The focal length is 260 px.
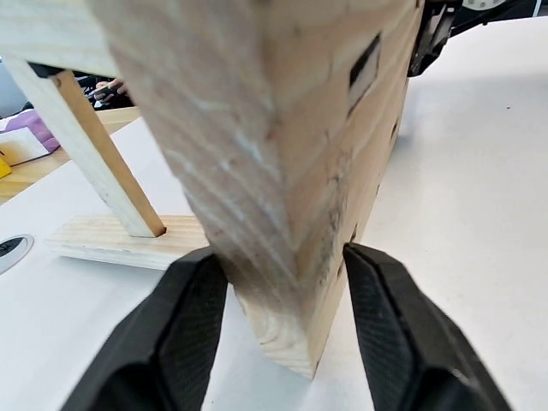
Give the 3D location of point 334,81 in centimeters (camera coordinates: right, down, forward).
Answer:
(1.2, -3.3, 6.0)

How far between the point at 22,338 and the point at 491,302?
0.956 ft

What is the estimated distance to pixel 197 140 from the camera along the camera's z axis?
0.051 metres

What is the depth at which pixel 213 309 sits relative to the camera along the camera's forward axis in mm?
79

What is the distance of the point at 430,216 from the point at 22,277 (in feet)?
1.094

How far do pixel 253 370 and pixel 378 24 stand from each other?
155 millimetres

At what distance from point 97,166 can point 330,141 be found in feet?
0.396

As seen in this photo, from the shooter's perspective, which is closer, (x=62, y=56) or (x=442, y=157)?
(x=62, y=56)

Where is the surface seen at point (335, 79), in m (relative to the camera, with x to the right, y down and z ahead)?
(0.012, -0.034, 0.060)

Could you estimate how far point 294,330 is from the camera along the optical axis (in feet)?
0.296

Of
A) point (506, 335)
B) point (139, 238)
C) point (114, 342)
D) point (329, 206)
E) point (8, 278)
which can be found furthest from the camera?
point (8, 278)

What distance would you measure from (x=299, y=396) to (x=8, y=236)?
34.7 centimetres

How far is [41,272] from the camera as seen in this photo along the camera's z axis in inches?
8.72

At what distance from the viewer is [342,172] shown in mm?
88

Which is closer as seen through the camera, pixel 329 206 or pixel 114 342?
pixel 114 342

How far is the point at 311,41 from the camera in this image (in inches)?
1.78

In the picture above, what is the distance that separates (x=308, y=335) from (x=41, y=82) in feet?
0.444

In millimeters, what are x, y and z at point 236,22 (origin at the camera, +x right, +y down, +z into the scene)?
(-6, -27, 35)

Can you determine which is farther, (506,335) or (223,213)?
(506,335)

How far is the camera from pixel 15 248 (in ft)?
0.830

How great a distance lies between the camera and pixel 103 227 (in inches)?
7.74

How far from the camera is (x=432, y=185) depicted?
0.203 meters

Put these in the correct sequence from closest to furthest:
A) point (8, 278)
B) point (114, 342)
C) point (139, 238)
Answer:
1. point (114, 342)
2. point (139, 238)
3. point (8, 278)
